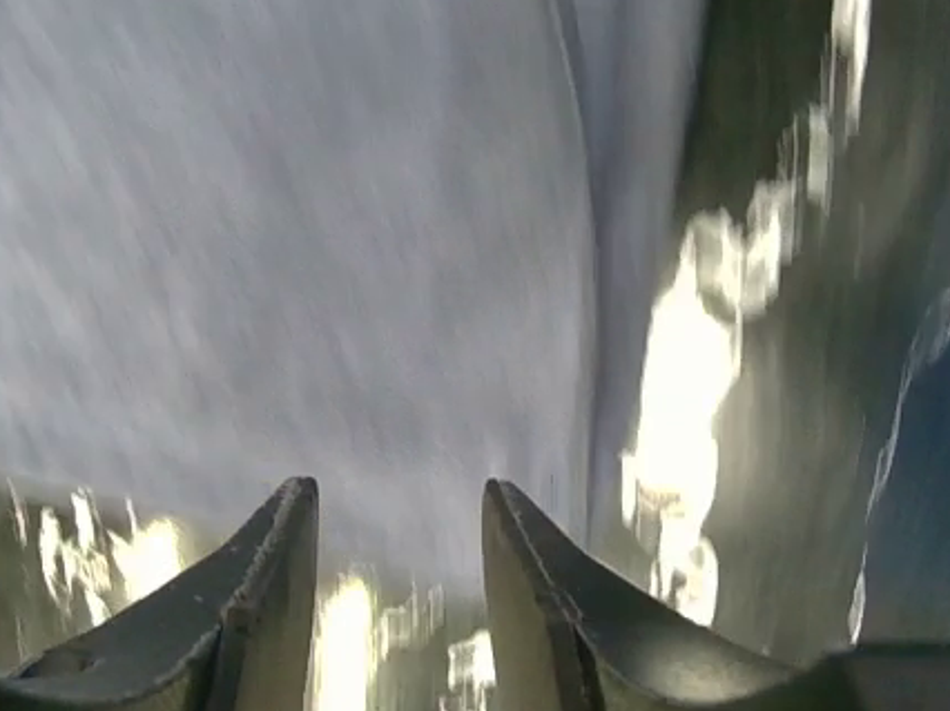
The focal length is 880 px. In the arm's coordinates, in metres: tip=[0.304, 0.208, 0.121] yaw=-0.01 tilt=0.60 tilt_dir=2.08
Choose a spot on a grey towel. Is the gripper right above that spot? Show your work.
Grey towel: pixel (217, 159)
Spot straight below the gripper: (528, 322)
Error right in the image ≈ -0.093 m
Error up in the image ≈ 0.043 m
Image right, in the arm's axes = (cos(yaw), sin(yaw)) = (cos(-0.01), sin(-0.01)) = (1.000, -0.010)
Image up, in the arm's axes = (-sin(yaw), cos(yaw)) = (0.010, 1.000)
Move = error right × image right + error up × image up = -0.093 × (1.000, -0.010) + 0.043 × (0.010, 1.000) = (-0.093, 0.044) m
Goal = tip + move = (0.304, 0.208) + (-0.093, 0.044) = (0.211, 0.252) m
Length of the move = √((-0.093)² + 0.044²) = 0.103 m
Lined up (within 0.02 m)? 0.103 ≥ 0.02, so no
